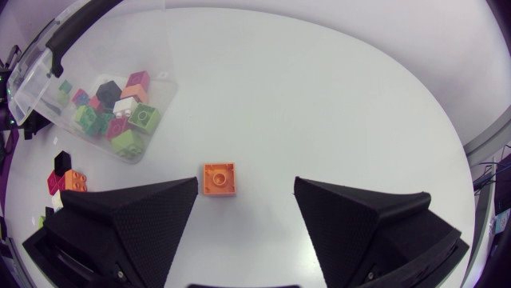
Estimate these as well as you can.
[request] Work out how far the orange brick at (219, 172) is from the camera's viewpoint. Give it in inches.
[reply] Approximately 7.4 inches.
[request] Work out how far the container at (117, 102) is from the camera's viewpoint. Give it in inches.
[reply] Approximately 5.7 inches.
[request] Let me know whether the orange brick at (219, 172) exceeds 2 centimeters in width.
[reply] Yep.
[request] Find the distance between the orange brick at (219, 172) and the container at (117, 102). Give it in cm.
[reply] Approximately 12.9 centimeters.
